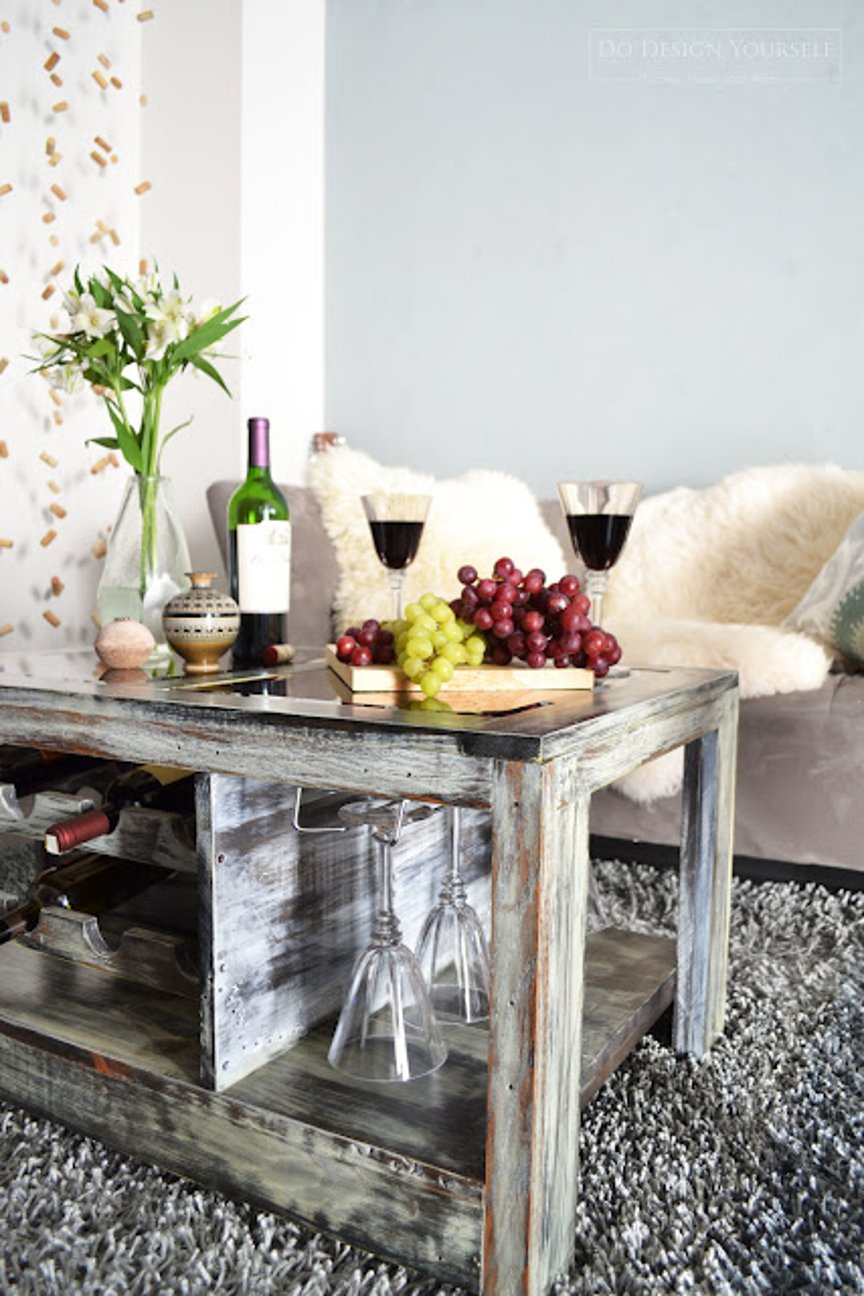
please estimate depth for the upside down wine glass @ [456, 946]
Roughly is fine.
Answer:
5ft
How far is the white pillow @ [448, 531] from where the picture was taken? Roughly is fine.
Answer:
8ft
